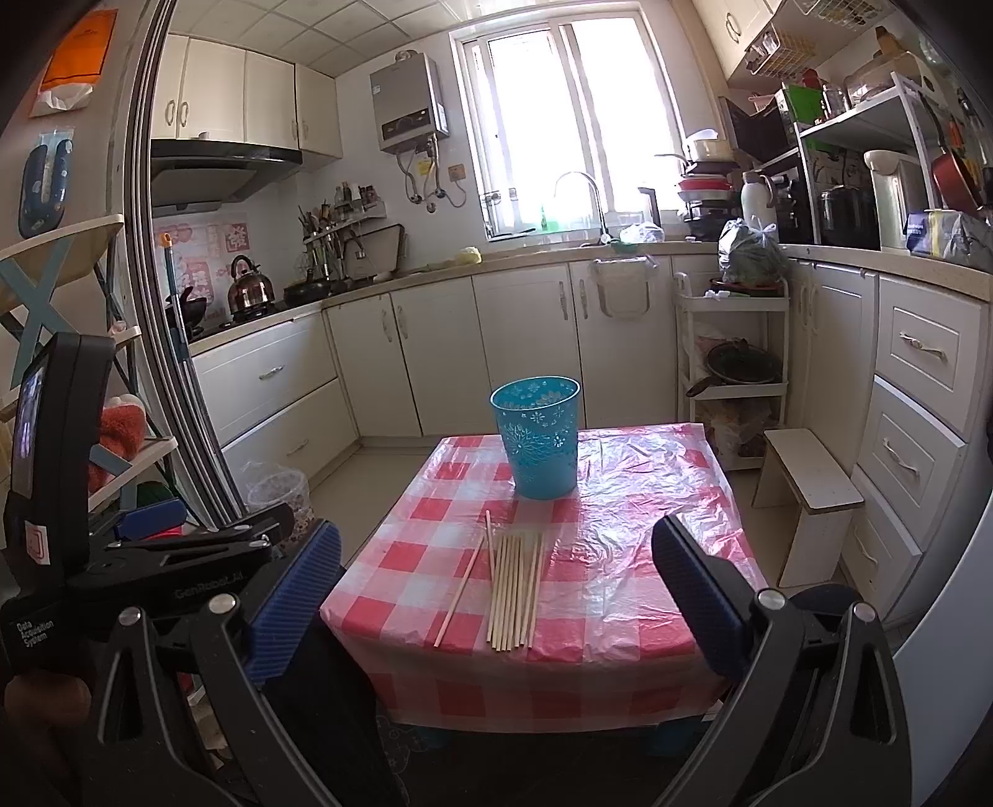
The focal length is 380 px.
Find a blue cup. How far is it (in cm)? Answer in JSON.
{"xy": [535, 413], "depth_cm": 50.6}
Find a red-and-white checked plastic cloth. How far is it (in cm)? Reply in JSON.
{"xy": [615, 657], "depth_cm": 30.0}
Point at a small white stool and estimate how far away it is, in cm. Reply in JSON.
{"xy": [798, 469], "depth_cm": 71.5}
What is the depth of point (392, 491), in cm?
148.0
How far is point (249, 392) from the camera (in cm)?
121.6
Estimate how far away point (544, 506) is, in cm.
55.9
